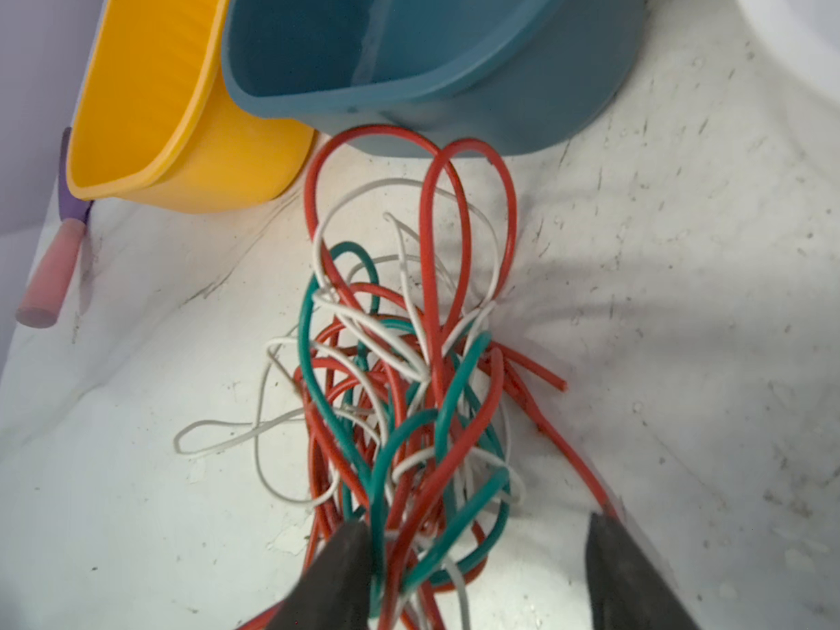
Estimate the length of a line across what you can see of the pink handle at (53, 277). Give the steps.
Actual size: about 9.8 cm
Edge pixels: (31, 327), (79, 221)
Size in the image = sqrt((79 - 31)^2 + (327 - 221)^2) = 116 px
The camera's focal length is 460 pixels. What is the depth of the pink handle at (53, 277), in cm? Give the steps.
Distance from the camera = focal length * actual size / size in the image = 460 * 9.8 / 116 = 38.9 cm
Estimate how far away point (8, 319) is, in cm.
52.1
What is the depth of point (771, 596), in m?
0.11
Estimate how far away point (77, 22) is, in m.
0.57
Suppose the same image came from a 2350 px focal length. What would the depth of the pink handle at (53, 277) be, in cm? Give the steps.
Distance from the camera = focal length * actual size / size in the image = 2350 * 9.8 / 116 = 198.5 cm
